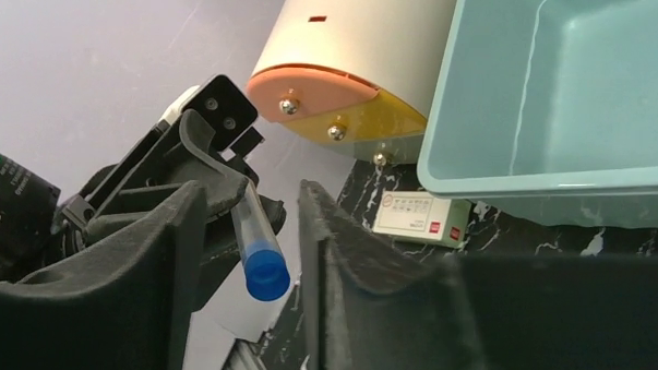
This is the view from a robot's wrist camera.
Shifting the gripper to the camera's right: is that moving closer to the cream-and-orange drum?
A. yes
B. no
A. yes
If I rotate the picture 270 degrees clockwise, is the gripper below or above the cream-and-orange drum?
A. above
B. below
B. below
